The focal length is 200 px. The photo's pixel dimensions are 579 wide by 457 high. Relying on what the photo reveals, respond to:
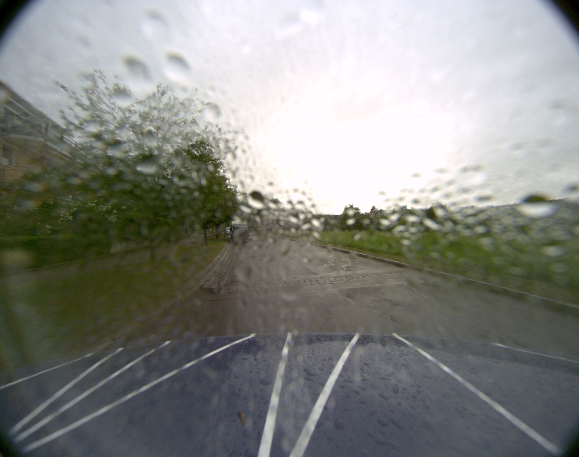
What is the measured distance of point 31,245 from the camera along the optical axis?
6952 millimetres

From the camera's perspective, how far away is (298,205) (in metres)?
60.1

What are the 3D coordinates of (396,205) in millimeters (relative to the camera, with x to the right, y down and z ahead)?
(25672, -6046, 49519)

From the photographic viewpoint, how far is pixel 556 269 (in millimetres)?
5545

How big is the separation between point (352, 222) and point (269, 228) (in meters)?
19.6

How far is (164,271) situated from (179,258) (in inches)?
113

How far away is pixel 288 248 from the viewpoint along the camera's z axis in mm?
15032

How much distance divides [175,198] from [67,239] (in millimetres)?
5801

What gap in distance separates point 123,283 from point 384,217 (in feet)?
157

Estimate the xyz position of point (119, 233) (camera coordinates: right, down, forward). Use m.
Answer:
(-9.94, 0.15, 11.84)

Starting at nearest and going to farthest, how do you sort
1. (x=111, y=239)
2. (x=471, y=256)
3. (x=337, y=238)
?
1. (x=471, y=256)
2. (x=111, y=239)
3. (x=337, y=238)

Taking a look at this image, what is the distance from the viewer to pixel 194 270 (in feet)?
23.4

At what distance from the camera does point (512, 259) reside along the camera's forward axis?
7.22 metres

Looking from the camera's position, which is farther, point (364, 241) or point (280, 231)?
point (280, 231)

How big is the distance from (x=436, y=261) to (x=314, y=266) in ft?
14.4

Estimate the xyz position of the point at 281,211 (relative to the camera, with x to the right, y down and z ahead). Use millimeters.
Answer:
(-1952, -4125, 44457)

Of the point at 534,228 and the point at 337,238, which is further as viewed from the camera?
the point at 534,228

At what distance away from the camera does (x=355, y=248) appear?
1230 cm

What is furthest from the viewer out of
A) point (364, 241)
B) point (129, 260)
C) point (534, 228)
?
point (534, 228)

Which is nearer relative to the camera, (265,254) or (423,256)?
(423,256)

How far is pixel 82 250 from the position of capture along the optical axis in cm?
873

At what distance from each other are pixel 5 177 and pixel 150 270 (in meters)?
12.9

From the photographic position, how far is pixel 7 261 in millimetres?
6459
